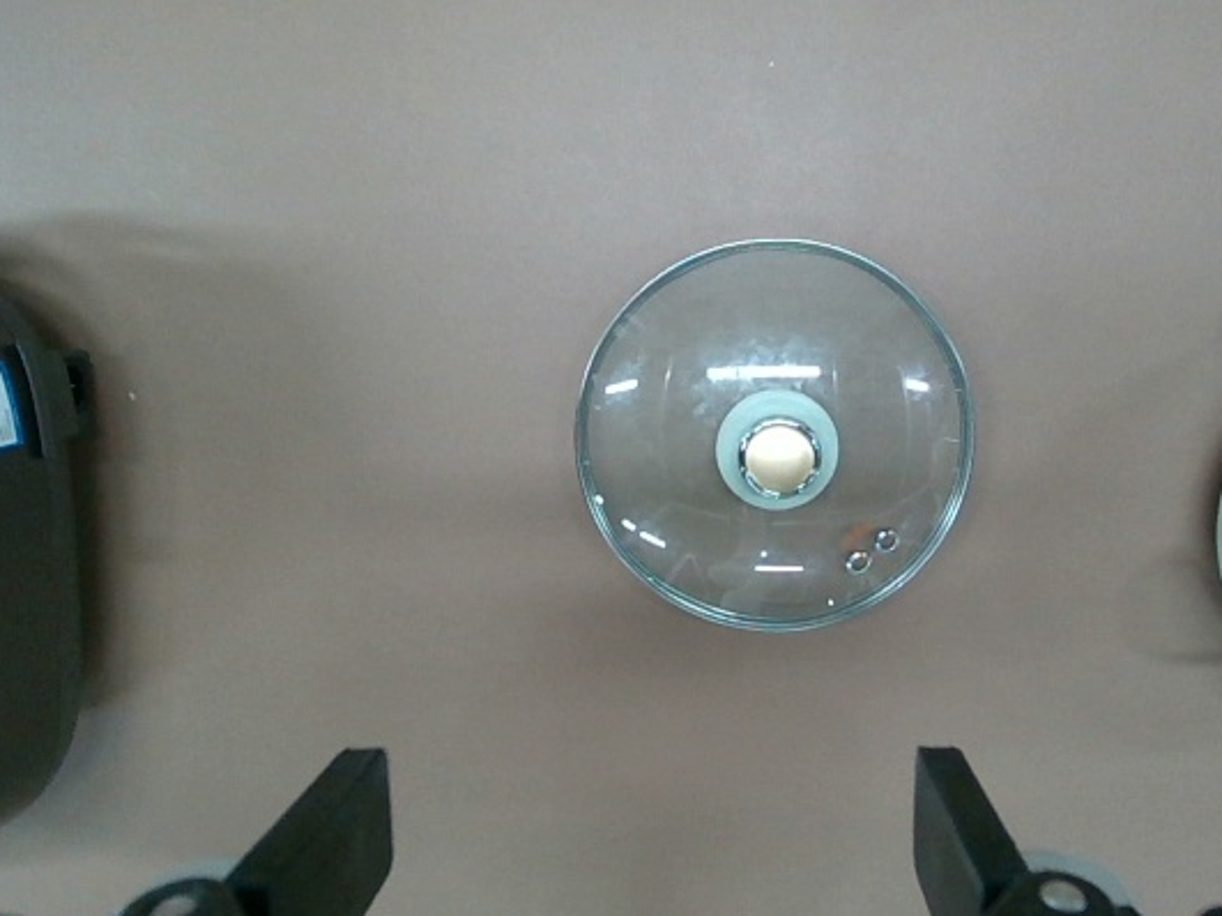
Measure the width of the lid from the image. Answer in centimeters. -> 23.6 centimetres.
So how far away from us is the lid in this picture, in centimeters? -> 51.3 centimetres.
